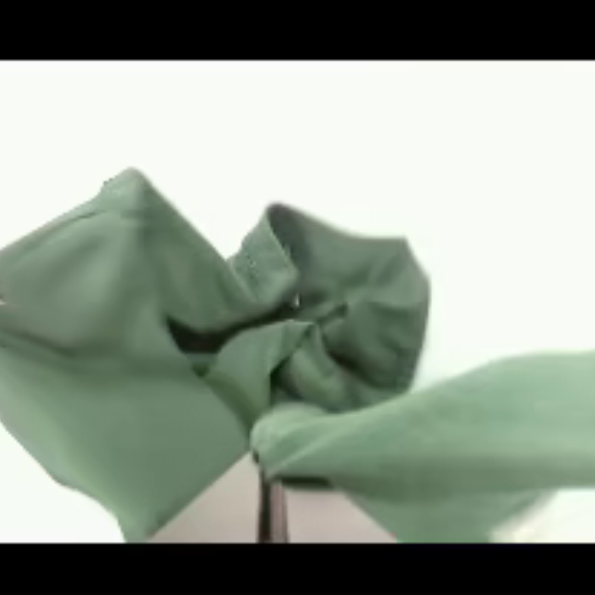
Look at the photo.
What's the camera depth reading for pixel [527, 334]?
approx. 33.5 centimeters
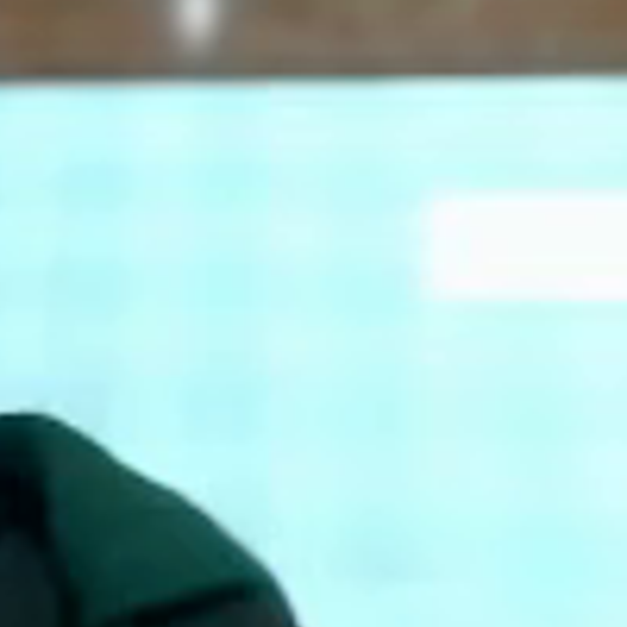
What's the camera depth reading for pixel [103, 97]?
approx. 87.6 centimeters
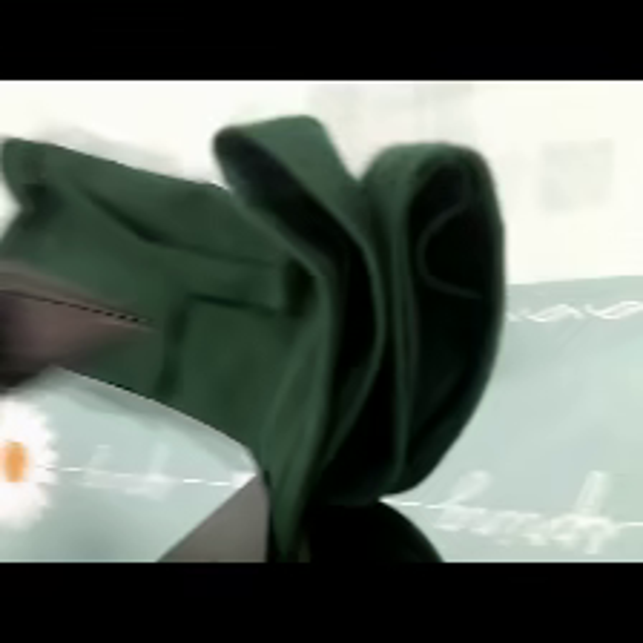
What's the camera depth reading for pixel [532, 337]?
approx. 39.4 centimeters
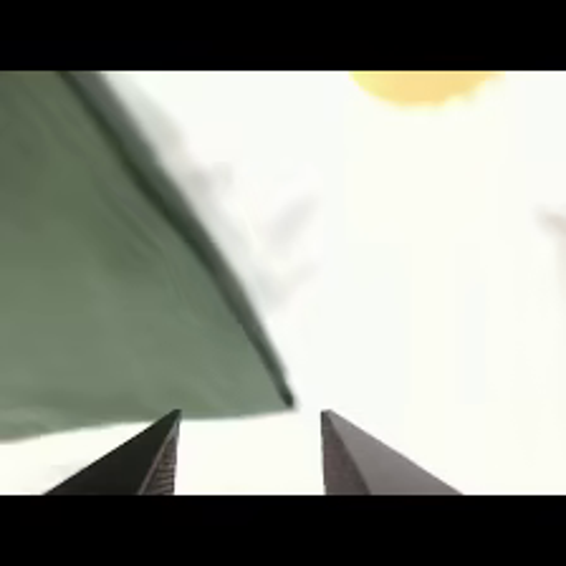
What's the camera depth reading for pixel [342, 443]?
approx. 16.6 centimeters
